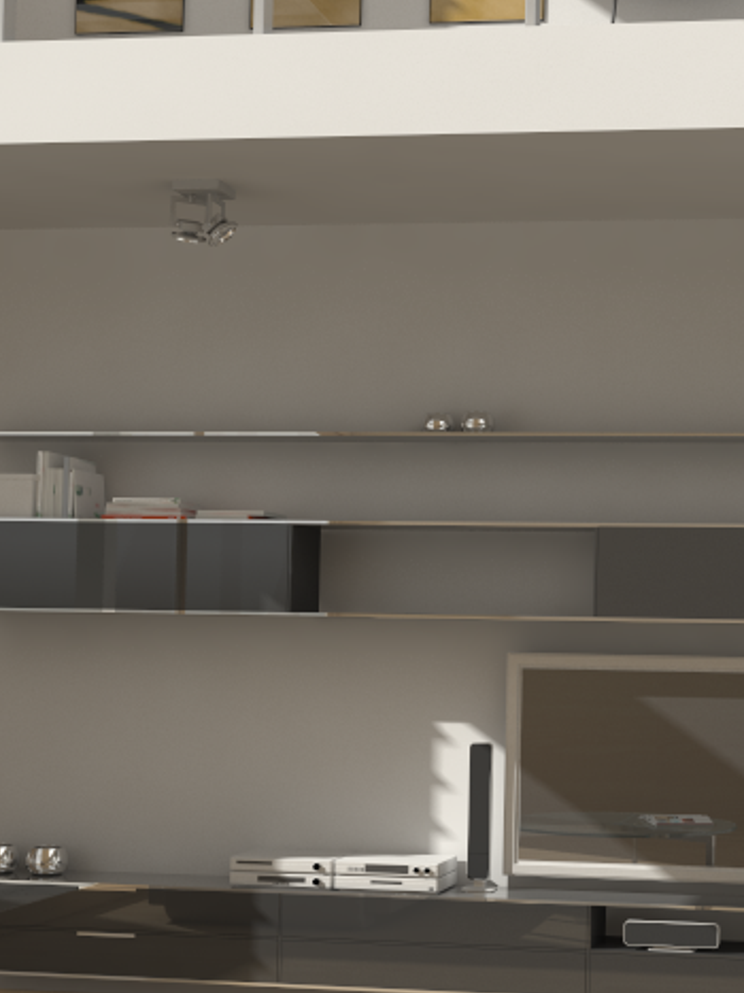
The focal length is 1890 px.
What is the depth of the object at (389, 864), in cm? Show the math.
Edge pixels: (335, 864), (458, 866)
Real size ≈ 40.4 cm
Apparent size = √((458 − 335)² + (866 − 864)²) = 123 px
Distance from the camera = focal length × real size / apparent size = 1890 × 40.4 / 123 = 620.8 cm
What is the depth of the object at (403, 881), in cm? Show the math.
Edge pixels: (334, 882), (456, 883)
Real size ≈ 40.1 cm
Apparent size = √((456 − 334)² + (883 − 882)²) = 122 px
Distance from the camera = focal length × real size / apparent size = 1890 × 40.1 / 122 = 621.2 cm
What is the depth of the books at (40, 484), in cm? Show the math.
Edge pixels: (42, 451), (40, 515)
Real size ≈ 22.1 cm
Apparent size = √((42 − 40)² + (515 − 451)²) = 64 px
Distance from the camera = focal length × real size / apparent size = 1890 × 22.1 / 64 = 652.6 cm
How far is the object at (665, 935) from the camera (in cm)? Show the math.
Edge pixels: (622, 934), (719, 938)
Real size ≈ 31.0 cm
Apparent size = √((719 − 622)² + (938 − 934)²) = 97 px
Distance from the camera = focal length × real size / apparent size = 1890 × 31.0 / 97 = 604.0 cm
